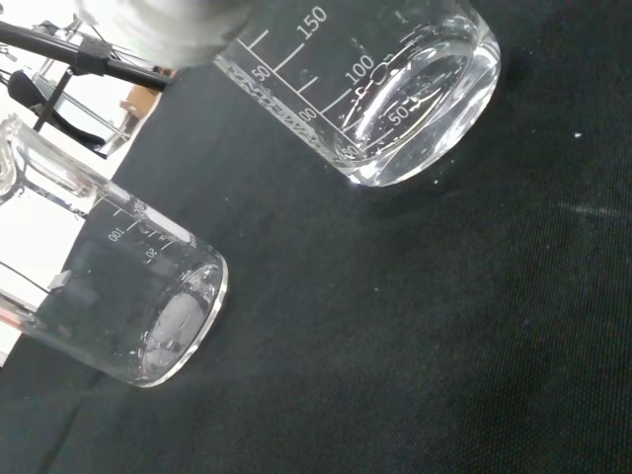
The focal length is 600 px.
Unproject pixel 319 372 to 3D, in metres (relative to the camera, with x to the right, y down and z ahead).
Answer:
(0.000, 0.038, 0.167)

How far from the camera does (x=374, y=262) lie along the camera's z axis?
17.7 centimetres

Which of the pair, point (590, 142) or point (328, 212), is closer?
point (590, 142)

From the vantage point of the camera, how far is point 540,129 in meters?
0.155

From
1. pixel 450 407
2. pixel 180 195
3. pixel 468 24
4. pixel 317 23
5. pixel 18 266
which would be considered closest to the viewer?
pixel 450 407

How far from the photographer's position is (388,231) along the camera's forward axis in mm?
180

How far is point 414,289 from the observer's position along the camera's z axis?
0.514 feet

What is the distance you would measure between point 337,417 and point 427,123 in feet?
0.281

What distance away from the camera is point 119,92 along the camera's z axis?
381.8 centimetres

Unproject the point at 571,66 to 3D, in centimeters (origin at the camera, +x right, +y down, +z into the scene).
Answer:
(6.6, -4.5, 15.9)

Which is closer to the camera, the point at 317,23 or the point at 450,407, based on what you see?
the point at 450,407

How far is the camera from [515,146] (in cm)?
15.8

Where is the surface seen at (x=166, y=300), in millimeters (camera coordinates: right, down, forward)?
(-58, 24, 231)

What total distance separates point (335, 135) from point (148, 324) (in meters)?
0.106

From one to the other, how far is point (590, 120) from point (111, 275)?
16.4 cm

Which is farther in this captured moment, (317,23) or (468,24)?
(468,24)

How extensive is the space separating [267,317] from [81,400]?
0.142 meters

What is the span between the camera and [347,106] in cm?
17.1

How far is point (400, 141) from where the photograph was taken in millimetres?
178

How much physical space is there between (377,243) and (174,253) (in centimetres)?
9.2

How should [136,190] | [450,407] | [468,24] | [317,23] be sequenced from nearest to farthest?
[450,407]
[317,23]
[468,24]
[136,190]

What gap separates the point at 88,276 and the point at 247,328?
0.195 feet

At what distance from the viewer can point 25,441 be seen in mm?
323
